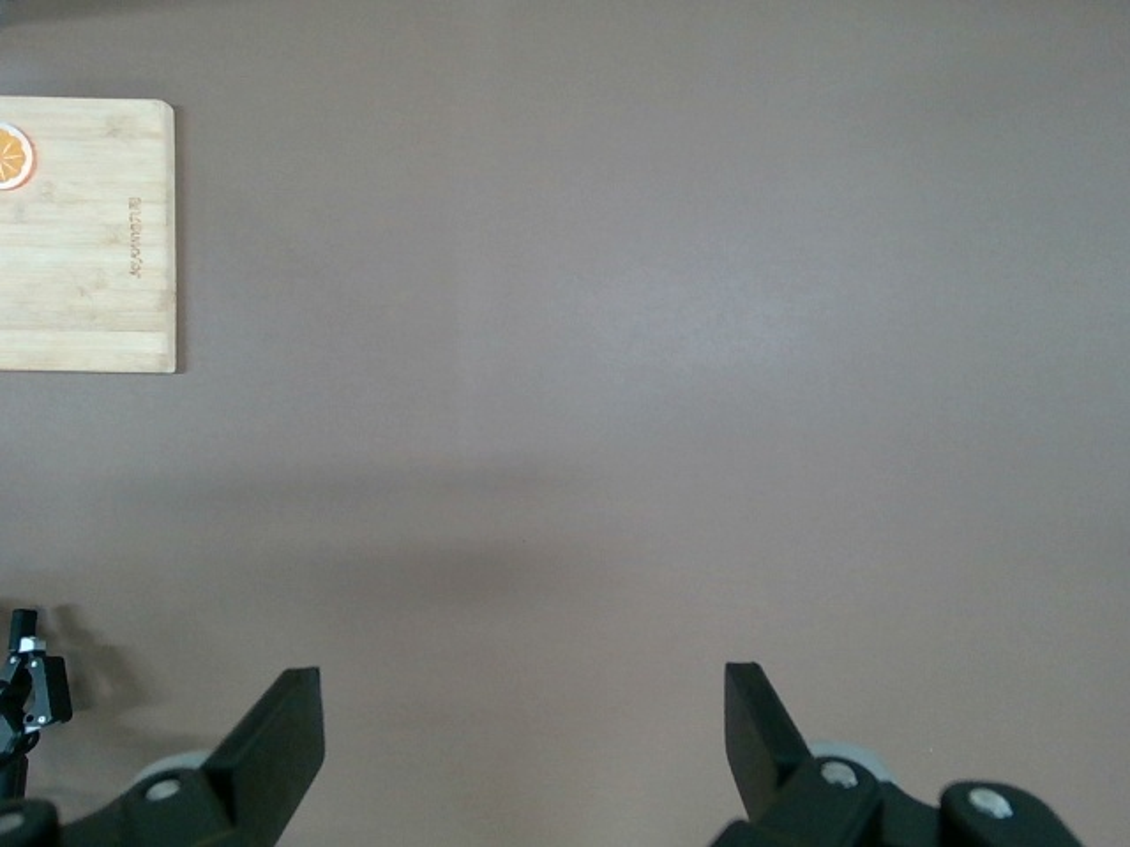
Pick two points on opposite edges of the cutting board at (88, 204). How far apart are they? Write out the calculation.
Real size ≈ 23.5 cm
Endpoints: (88, 99), (88, 369)
Size in pixels = 369 - 99 = 270 px
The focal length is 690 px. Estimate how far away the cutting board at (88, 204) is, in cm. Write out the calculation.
Depth = focal length × real size / size in pixels = 690 × 23.5 / 270 = 60.1 cm
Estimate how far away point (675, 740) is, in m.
0.633
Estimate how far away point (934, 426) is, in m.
0.607
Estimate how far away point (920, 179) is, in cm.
59.2
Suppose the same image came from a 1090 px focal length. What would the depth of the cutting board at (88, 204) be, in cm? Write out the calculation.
Depth = focal length × real size / size in pixels = 1090 × 23.5 / 270 = 94.9 cm
